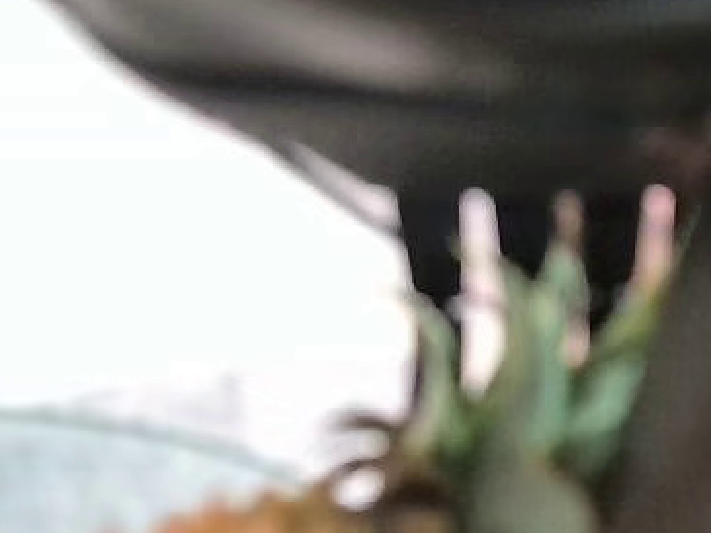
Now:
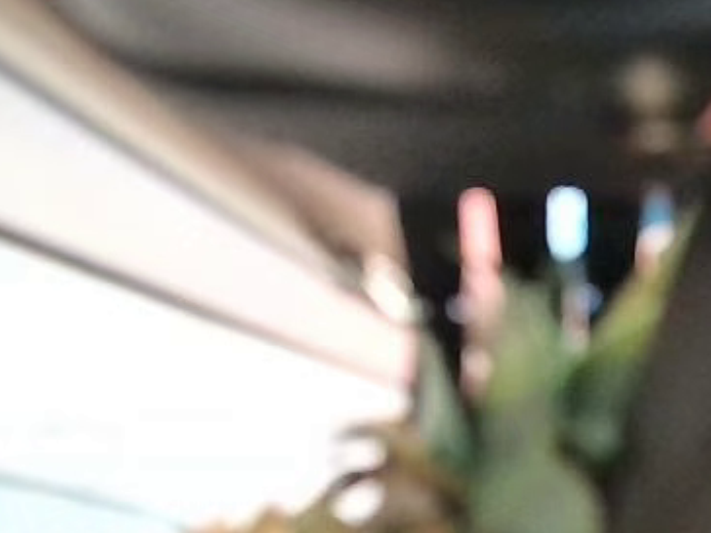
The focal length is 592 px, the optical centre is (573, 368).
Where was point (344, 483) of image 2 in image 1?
on the gripper
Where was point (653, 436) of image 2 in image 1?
on the gripper
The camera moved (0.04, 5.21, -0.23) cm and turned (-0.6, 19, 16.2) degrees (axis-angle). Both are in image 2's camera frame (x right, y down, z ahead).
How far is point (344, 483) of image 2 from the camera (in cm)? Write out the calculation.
Same point in image 1: it moves with the camera, so can't triangulate
Depth by eye ≈ 10.6 cm
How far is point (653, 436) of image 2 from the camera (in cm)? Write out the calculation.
Same point in image 1: it moves with the camera, so can't triangulate
Depth by eye ≈ 6.6 cm
